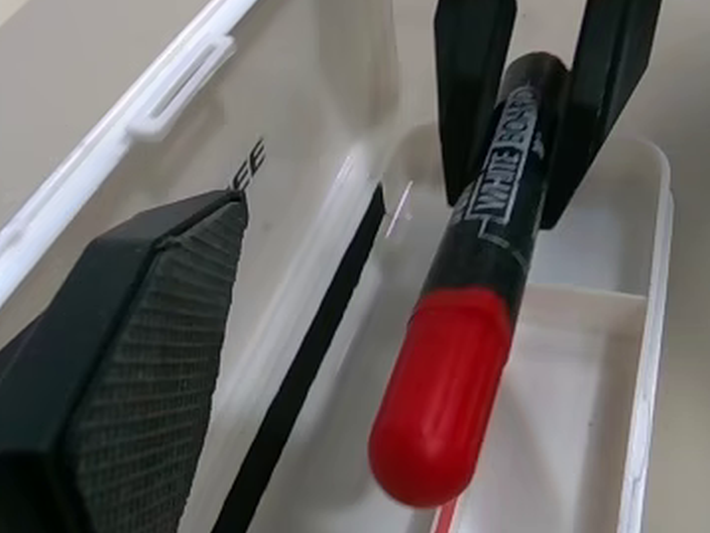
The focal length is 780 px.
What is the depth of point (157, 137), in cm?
14.7
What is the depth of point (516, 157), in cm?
15.9
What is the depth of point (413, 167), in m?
0.280
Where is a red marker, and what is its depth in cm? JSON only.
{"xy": [443, 383], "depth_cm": 11.8}
